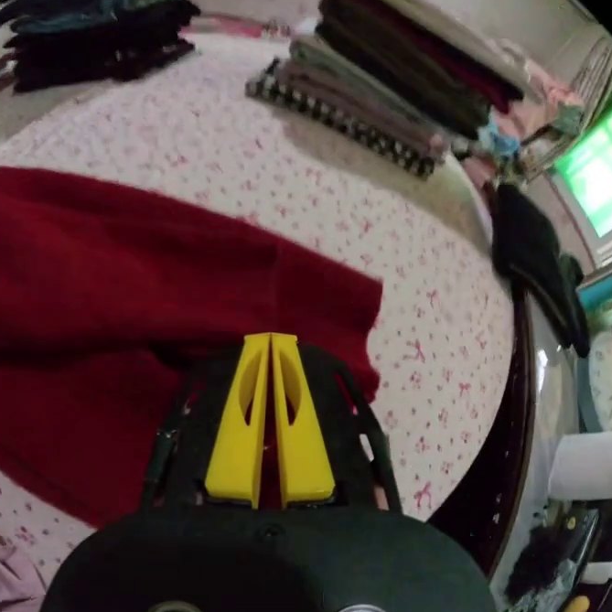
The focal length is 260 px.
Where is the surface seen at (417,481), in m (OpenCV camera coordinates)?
(0.115, 0.163, 0.202)

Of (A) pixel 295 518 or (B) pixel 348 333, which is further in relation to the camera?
(B) pixel 348 333

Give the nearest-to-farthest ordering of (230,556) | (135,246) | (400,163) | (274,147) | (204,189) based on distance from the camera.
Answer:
(230,556), (135,246), (204,189), (274,147), (400,163)

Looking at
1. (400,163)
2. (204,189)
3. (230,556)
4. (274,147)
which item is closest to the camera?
(230,556)

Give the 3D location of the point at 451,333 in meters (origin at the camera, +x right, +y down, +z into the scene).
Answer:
(0.181, 0.029, 0.295)

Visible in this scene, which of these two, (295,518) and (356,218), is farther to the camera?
(356,218)

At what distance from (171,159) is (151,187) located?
0.173 feet

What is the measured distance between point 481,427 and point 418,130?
0.454 metres

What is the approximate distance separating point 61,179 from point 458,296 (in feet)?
1.611

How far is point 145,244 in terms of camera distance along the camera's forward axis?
0.178 metres

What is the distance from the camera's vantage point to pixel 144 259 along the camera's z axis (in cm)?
17.5

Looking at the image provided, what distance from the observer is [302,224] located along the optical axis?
27.0cm

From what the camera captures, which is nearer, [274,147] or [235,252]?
[235,252]

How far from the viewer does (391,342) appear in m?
0.250

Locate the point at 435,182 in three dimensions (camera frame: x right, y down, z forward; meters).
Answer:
(0.266, -0.249, 0.465)

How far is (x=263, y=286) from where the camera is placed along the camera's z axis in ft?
0.652

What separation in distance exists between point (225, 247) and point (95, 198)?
0.139 metres

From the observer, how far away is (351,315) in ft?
0.717

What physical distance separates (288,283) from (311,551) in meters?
0.183

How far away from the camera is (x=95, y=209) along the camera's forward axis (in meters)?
0.174

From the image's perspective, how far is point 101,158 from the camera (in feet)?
0.709

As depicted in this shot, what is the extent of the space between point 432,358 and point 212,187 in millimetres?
298

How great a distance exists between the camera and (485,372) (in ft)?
0.980
